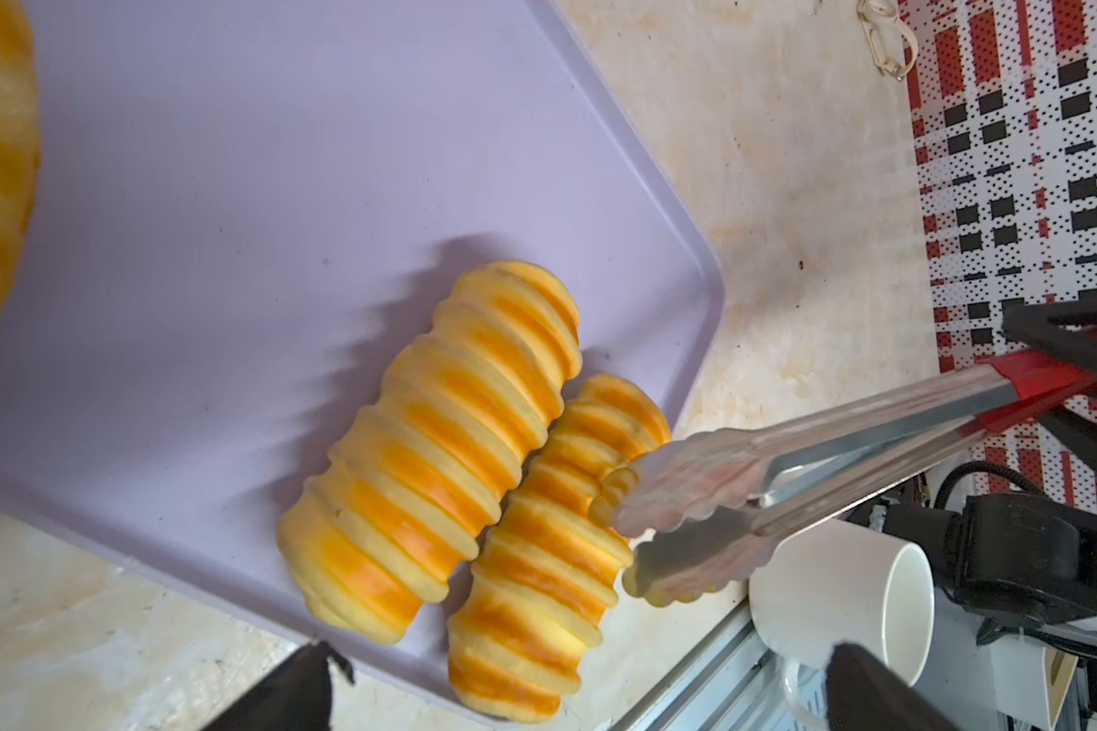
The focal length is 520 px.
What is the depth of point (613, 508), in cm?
19.5
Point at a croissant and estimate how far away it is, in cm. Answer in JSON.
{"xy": [385, 521], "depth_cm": 16.6}
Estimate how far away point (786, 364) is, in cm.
40.4
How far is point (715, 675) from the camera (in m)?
0.337
